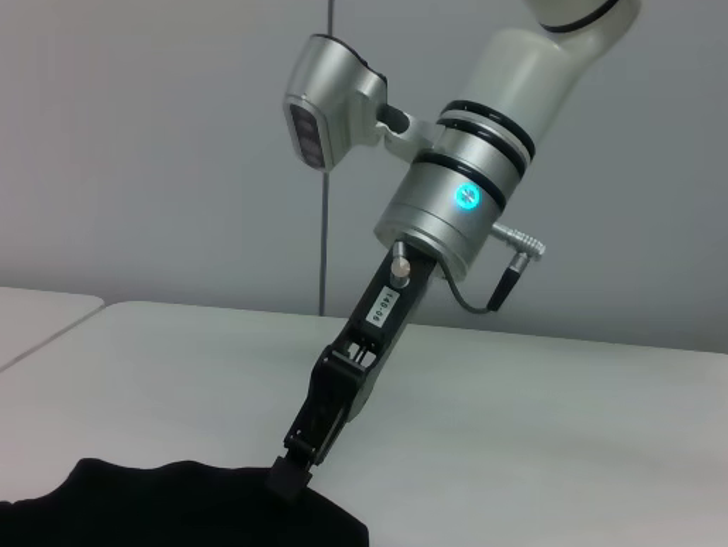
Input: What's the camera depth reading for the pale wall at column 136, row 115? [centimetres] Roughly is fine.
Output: 81 centimeters.
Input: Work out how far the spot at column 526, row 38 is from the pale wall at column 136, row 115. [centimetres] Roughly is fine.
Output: 45 centimeters.
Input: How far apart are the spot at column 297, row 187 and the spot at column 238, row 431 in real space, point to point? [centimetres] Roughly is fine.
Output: 31 centimeters.
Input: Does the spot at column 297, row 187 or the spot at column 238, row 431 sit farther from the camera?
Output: The spot at column 297, row 187.
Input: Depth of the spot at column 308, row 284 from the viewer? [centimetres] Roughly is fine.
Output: 83 centimeters.
